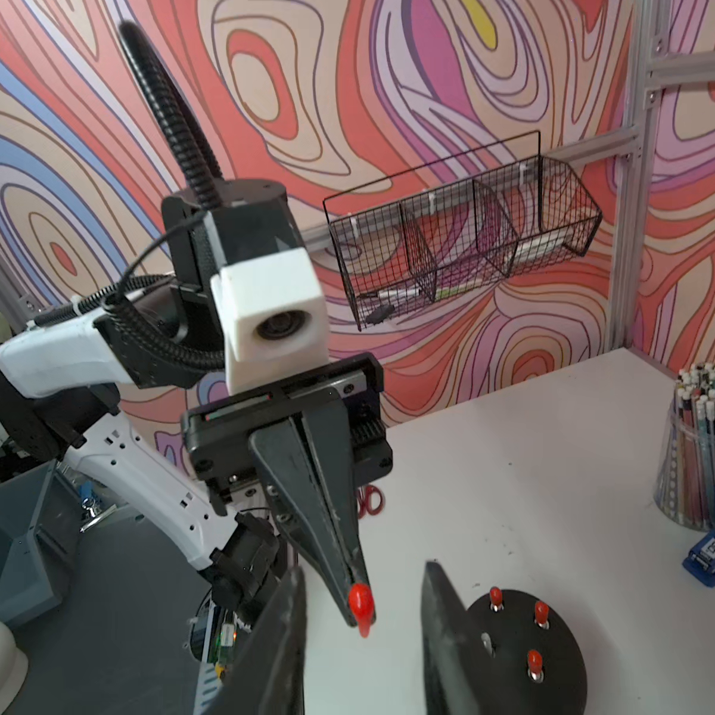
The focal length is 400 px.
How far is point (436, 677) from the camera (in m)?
0.073
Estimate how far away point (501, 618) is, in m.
0.380
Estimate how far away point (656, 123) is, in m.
0.648
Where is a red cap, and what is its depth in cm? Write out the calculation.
Location: (360, 599)
Edge pixels: (356, 583), (368, 632)
Size in the image = sqrt((368 - 356)**2 + (632 - 583)**2) = 50 px
Physical size ~ 1.8 cm
Depth = focal length * physical size / size in the image = 400 * 1.8 / 50 = 14.4 cm
